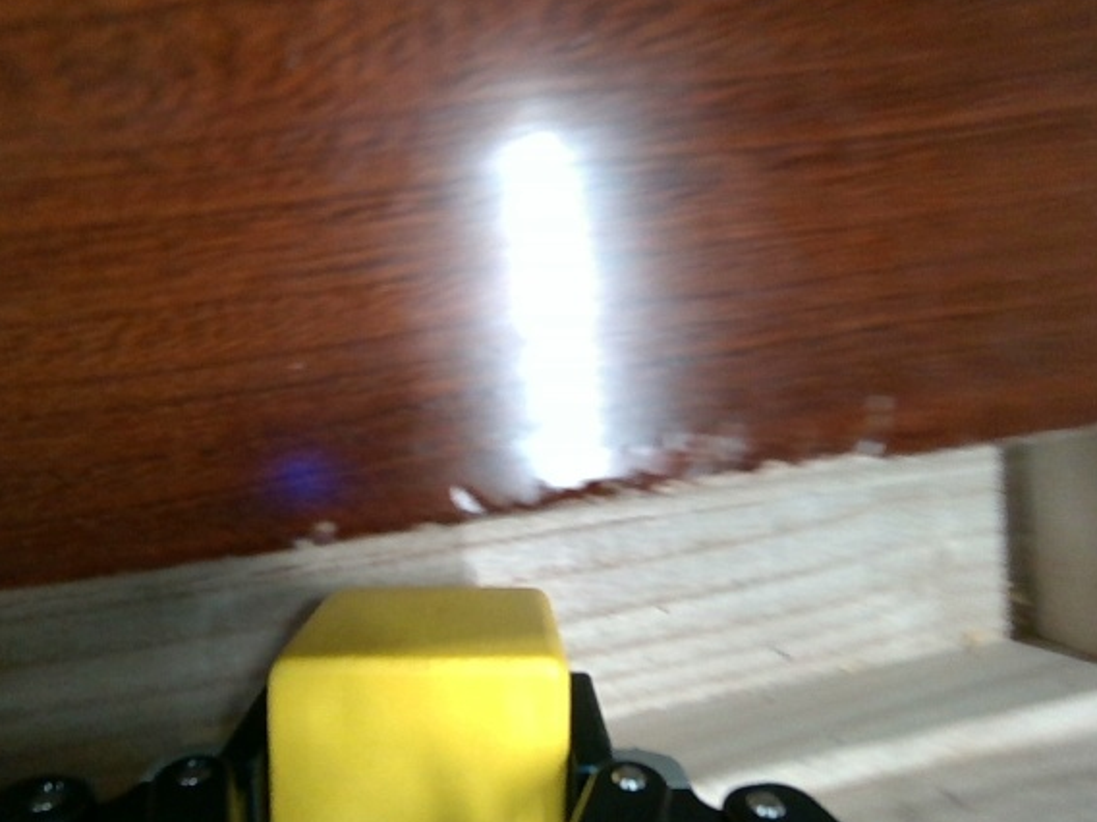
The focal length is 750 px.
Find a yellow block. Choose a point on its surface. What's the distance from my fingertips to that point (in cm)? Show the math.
Where the fingertips would meet: at (436, 712), depth ≈ 16.4 cm
Yellow block: at (423, 699), depth ≈ 12.9 cm
Ahead = object depth − fingertip depth = 12.9 − 16.4 = -3.5 cm
Right of the fingertips ≈ 0.0 cm
Down from the fingertips ≈ -1.5 cm
Distance = √(ahead² + right² + down²) = √((-3.5)² + 0.0² + (-1.5)²) = 3.8 cm
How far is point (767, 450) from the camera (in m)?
0.118
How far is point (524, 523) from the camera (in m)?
0.202
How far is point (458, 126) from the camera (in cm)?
10.8
